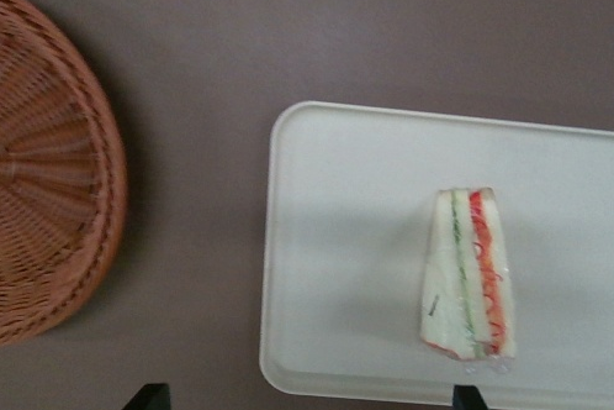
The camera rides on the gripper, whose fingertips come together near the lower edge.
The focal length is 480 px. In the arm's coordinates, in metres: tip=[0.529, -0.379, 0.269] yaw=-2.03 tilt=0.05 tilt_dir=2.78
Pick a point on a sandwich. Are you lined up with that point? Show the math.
Sandwich: pixel (470, 273)
Where the gripper would land: (333, 232)
Gap right in the image: about 0.108 m
Gap up in the image: about -0.024 m
Image right, in the arm's axes = (cos(yaw), sin(yaw)) = (cos(-2.03), sin(-2.03)) = (-0.443, -0.896)
Image up, in the arm's axes = (-sin(yaw), cos(yaw)) = (0.896, -0.443)
Move = gap right * image right + gap up * image up = 0.108 * (-0.443, -0.896) + (-0.024) * (0.896, -0.443) = (-0.069, -0.086) m
Target = tip + move = (0.529, -0.379) + (-0.069, -0.086) = (0.460, -0.465) m
Length of the move = sqrt((-0.069)^2 + (-0.086)^2) = 0.110 m
Lined up (within 0.02 m)? 0.110 >= 0.02, so no
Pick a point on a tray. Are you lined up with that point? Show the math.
Tray: pixel (348, 256)
Where the gripper would land: (333, 232)
Gap right in the image: about 0.012 m
Gap up in the image: about -0.022 m
Image right, in the arm's axes = (cos(yaw), sin(yaw)) = (cos(-2.03), sin(-2.03)) = (-0.443, -0.896)
Image up, in the arm's axes = (-sin(yaw), cos(yaw)) = (0.896, -0.443)
Move = gap right * image right + gap up * image up = 0.012 * (-0.443, -0.896) + (-0.022) * (0.896, -0.443) = (-0.025, -0.001) m
Target = tip + move = (0.529, -0.379) + (-0.025, -0.001) = (0.504, -0.380) m
Length of the move = sqrt((-0.025)^2 + (-0.001)^2) = 0.025 m
Lined up (within 0.02 m)? 0.025 >= 0.02, so no
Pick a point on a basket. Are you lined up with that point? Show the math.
Basket: pixel (27, 182)
Where the gripper would land: (333, 232)
Gap right in the image: about -0.253 m
Gap up in the image: about 0.050 m
Image right, in the arm's axes = (cos(yaw), sin(yaw)) = (cos(-2.03), sin(-2.03)) = (-0.443, -0.896)
Image up, in the arm's axes = (-sin(yaw), cos(yaw)) = (0.896, -0.443)
Move = gap right * image right + gap up * image up = -0.253 * (-0.443, -0.896) + 0.050 * (0.896, -0.443) = (0.157, 0.205) m
Target = tip + move = (0.529, -0.379) + (0.157, 0.205) = (0.686, -0.174) m
Length of the move = sqrt(0.157^2 + 0.205^2) = 0.258 m
Lined up (within 0.02 m)? 0.258 >= 0.02, so no
